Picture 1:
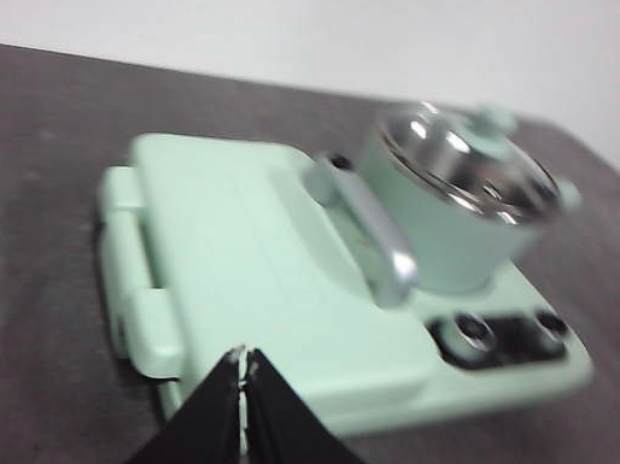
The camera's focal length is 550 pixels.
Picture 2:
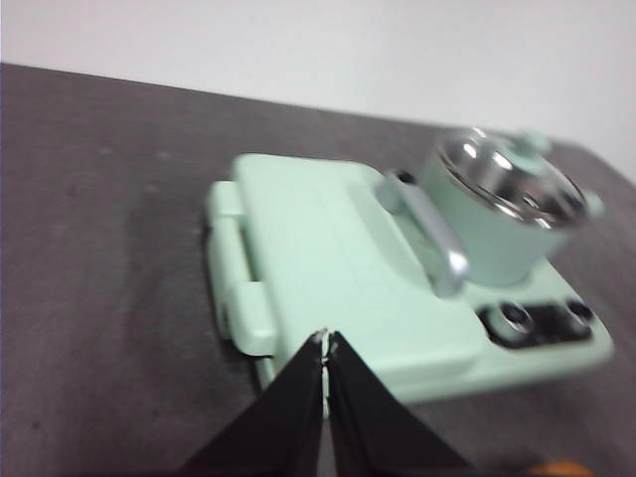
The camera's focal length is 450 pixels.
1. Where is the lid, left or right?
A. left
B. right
B
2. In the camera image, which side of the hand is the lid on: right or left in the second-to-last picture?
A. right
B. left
A
